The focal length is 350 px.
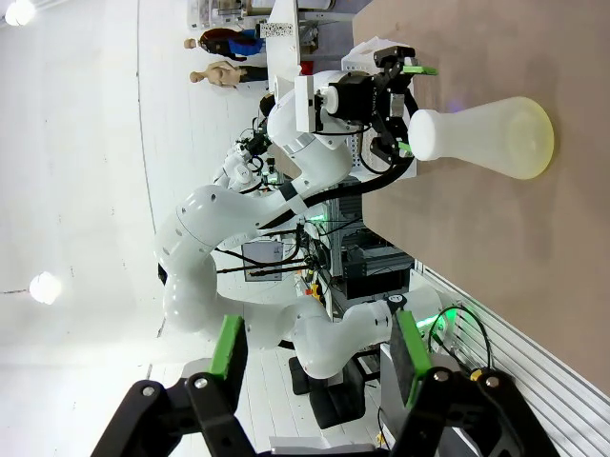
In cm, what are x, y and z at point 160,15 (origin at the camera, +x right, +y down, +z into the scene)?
(-198.0, -295.2, 368.8)

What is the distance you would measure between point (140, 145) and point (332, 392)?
3.70 metres

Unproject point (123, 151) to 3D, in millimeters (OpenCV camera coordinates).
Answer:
(-2398, -1077, 3967)

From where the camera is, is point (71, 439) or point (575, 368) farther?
point (71, 439)

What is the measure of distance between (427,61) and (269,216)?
0.41 meters

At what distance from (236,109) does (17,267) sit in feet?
12.95

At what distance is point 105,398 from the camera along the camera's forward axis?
104.70 inches

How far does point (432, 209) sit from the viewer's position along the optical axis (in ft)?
2.02

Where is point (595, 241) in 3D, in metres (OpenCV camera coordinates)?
(0.312, 0.008, 0.280)

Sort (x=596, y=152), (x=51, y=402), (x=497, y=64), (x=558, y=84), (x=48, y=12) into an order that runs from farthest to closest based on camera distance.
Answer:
(x=48, y=12), (x=51, y=402), (x=497, y=64), (x=558, y=84), (x=596, y=152)

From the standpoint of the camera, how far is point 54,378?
2.77 meters

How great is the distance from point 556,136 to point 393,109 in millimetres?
208

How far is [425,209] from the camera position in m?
0.64

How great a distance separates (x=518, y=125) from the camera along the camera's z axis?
1.094 feet

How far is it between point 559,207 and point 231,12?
4917 millimetres

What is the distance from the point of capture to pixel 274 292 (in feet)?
13.82

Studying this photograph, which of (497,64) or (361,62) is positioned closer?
(497,64)

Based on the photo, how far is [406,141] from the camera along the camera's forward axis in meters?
0.40

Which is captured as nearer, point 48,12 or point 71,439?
point 71,439

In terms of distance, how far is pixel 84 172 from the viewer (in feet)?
12.64

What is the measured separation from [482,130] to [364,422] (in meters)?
2.56

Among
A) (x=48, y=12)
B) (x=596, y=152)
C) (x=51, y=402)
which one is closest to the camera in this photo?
(x=596, y=152)

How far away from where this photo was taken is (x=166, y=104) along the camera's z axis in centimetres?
401.6
